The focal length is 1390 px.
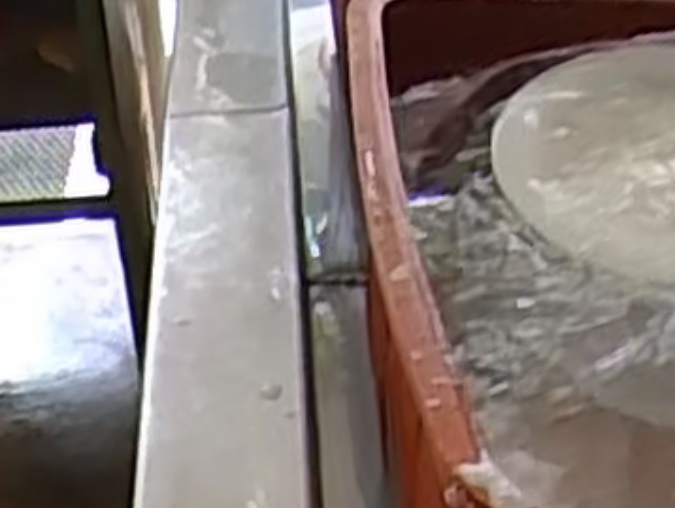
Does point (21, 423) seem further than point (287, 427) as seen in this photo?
Yes

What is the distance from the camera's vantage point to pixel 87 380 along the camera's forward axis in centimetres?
194.5

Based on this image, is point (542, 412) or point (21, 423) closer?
point (542, 412)

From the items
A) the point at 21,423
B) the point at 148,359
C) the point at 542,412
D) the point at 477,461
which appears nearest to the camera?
the point at 477,461

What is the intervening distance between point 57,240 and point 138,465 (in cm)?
138.1

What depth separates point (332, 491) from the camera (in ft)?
3.45

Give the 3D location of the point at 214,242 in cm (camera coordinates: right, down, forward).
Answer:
(-8.8, -0.8, 99.4)

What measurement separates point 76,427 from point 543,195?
113.1cm

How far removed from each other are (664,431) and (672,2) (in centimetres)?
38.8

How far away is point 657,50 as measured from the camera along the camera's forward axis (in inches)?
38.53

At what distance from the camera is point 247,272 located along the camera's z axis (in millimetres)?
958

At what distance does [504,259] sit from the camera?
83.4 cm

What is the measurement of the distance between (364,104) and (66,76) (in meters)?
0.91

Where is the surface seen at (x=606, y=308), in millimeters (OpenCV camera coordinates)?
(150, 31, 788)

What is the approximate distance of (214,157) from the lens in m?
1.08

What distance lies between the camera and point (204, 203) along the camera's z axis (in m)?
1.03

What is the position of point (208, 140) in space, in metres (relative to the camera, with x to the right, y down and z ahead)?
(-0.102, -0.089, 1.101)

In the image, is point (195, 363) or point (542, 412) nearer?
point (542, 412)

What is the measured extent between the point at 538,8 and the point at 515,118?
10.0cm

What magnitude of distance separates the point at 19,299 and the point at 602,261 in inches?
56.39

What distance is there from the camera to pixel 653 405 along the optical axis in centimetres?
73.3

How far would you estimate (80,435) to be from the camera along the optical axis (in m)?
1.84

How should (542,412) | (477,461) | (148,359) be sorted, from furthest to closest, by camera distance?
(148,359)
(542,412)
(477,461)
